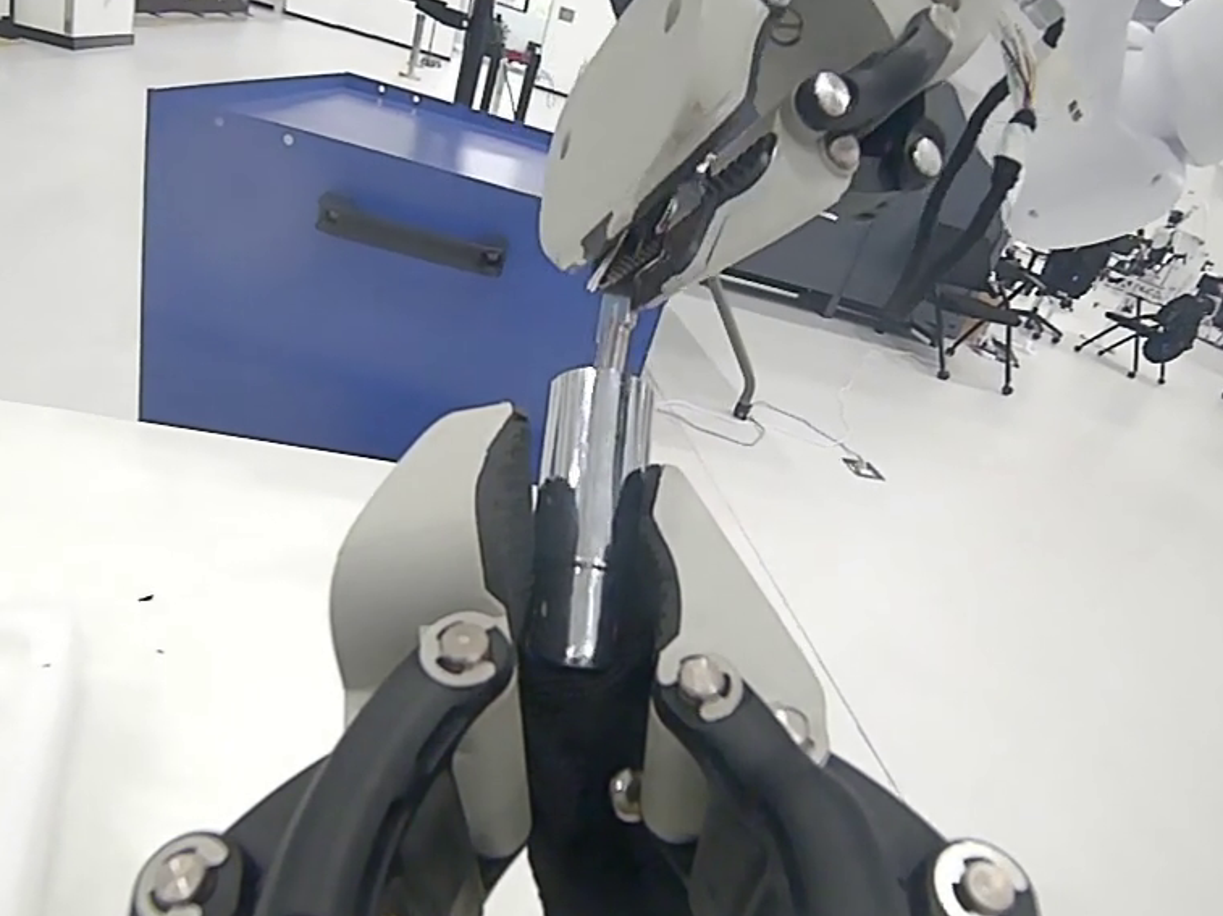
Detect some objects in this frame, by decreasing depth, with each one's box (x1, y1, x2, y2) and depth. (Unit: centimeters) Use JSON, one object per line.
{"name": "black office chair", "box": [1074, 292, 1210, 384], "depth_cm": 575.4}
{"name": "black office chair", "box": [931, 283, 1028, 396], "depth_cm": 440.5}
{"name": "blue metal cabinet", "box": [139, 74, 598, 459], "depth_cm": 59.1}

